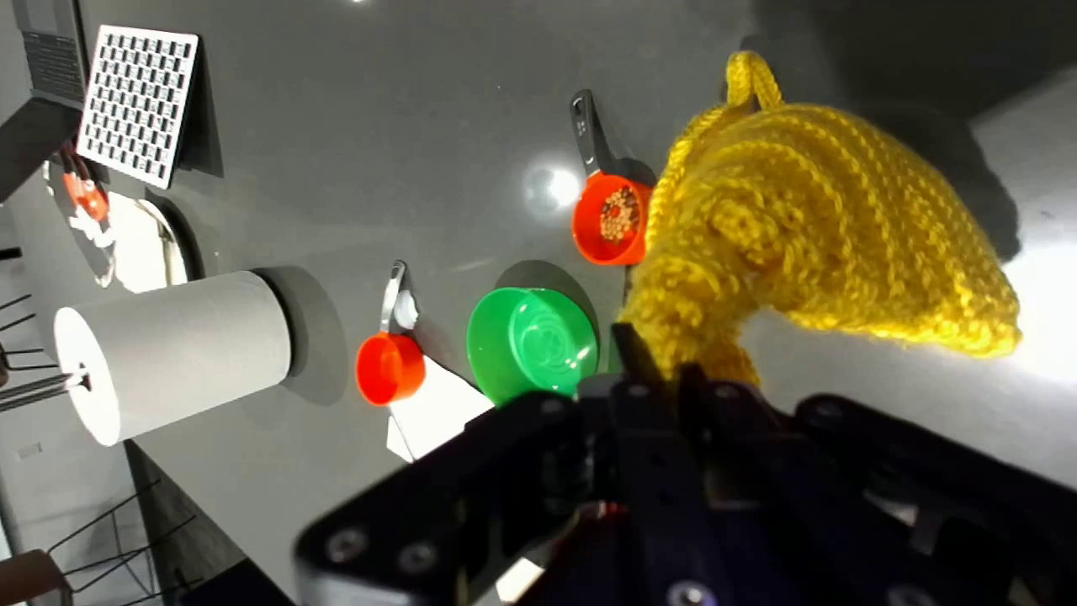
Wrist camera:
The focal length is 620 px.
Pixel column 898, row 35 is 0.0 cm above the table.
